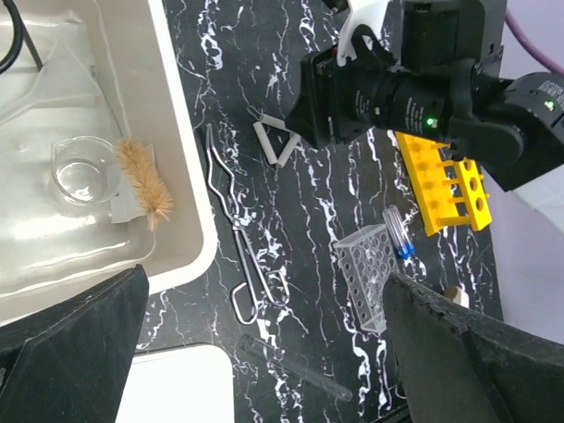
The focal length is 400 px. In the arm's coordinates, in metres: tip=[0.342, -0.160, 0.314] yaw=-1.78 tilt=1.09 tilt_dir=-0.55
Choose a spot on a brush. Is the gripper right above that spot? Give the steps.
Brush: at (138, 166)
Where the gripper would land: (104, 270)
Gap right in the picture: about 0.004 m
Gap up in the picture: about 0.085 m
Picture right, in the arm's axes = (cos(yaw), sin(yaw)) = (cos(-1.78), sin(-1.78)) = (-0.208, -0.978)
Picture up, in the arm's axes = (-sin(yaw), cos(yaw)) = (0.978, -0.208)
Move = gap right * picture right + gap up * picture up = 0.004 * (-0.208, -0.978) + 0.085 * (0.978, -0.208) = (0.082, -0.022) m
New position = tip + move = (0.342, -0.160) + (0.082, -0.022) = (0.424, -0.182) m
Distance to move = sqrt(0.082^2 + (-0.022)^2) = 0.085 m
Lined up (within 0.02 m)? 0.085 >= 0.02, so no
